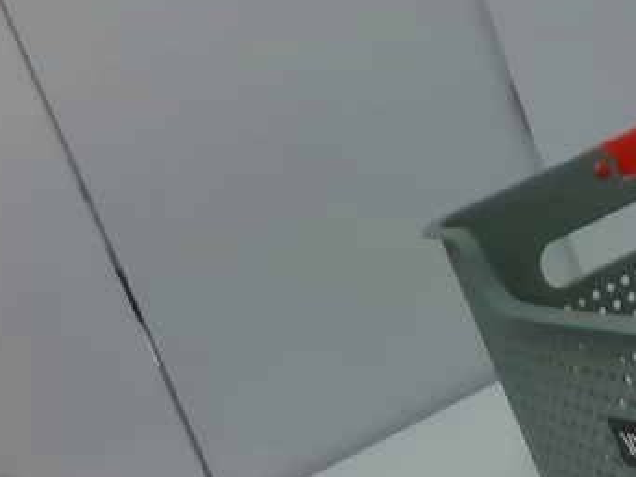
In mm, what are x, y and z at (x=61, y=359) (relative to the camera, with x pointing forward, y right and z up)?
(866, -195, -93)

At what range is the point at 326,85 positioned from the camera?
90.8 cm

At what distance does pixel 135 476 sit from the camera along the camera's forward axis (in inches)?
34.71

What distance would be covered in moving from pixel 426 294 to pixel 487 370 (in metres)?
0.086

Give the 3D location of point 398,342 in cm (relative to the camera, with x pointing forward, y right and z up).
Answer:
(93.2, 6.7, -8.8)

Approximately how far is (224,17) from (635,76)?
1.043 feet

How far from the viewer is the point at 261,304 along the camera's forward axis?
903 mm

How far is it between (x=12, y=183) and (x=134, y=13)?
15.9 cm

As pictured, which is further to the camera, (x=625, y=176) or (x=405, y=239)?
(x=405, y=239)

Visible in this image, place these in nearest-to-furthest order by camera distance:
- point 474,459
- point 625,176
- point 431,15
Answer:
point 625,176 → point 474,459 → point 431,15

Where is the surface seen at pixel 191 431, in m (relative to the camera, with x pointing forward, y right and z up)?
(0.894, -0.100, -0.154)

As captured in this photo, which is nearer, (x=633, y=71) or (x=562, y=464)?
(x=562, y=464)

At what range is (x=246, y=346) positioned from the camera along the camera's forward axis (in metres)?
0.901

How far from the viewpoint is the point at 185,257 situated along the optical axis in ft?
2.910

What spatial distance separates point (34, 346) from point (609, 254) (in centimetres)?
47.3

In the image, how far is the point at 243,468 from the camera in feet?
2.961

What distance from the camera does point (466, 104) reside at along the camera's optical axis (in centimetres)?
93.9

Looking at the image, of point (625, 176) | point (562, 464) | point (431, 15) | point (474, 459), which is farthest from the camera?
point (431, 15)

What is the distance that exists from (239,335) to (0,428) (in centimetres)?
19.1

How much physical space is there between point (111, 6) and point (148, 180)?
5.28 inches

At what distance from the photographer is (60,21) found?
85.5cm

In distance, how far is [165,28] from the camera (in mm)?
875
